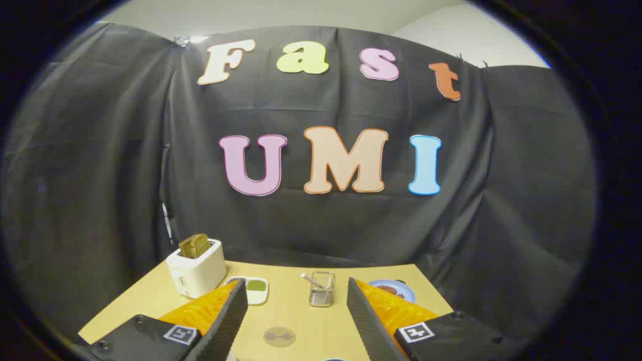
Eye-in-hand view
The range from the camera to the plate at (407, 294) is 54.2 centimetres.
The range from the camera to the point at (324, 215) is 84.9 centimetres.
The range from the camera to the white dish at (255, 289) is 54.5 centimetres.
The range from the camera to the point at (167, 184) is 78.2 centimetres.
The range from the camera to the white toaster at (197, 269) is 44.3 centimetres.
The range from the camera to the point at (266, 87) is 76.8 centimetres.
